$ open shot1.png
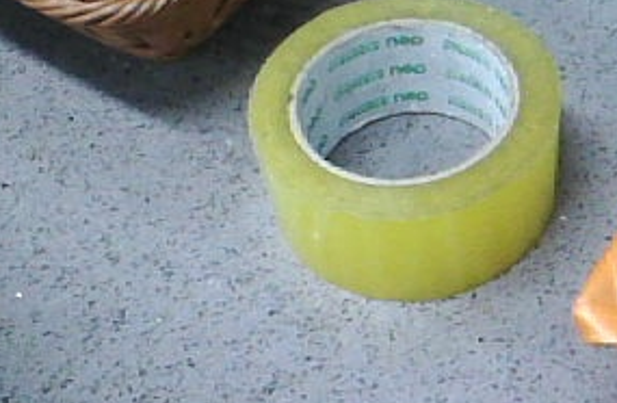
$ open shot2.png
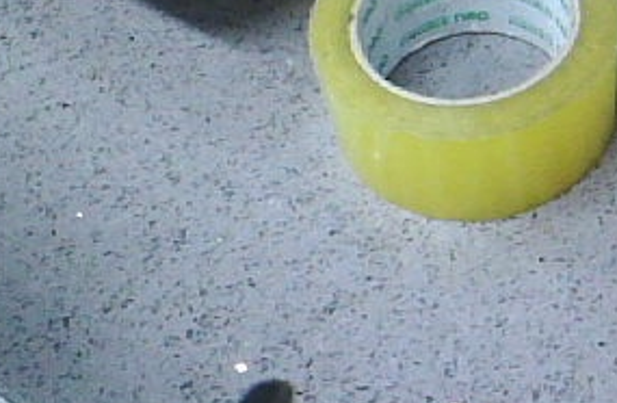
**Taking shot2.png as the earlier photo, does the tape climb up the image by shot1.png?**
no

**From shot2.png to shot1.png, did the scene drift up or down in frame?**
down

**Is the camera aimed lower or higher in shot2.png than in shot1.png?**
lower

